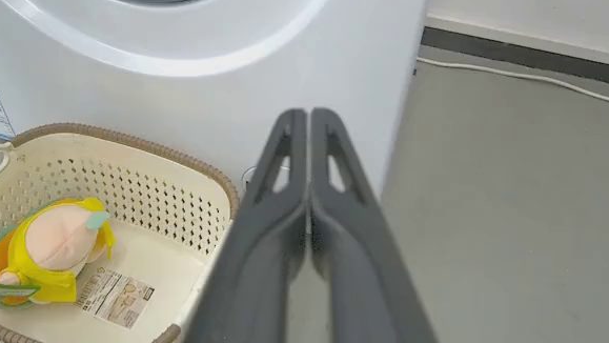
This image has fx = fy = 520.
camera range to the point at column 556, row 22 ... 35.9 inches
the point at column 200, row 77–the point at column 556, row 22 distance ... 27.7 inches
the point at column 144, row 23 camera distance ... 20.9 inches
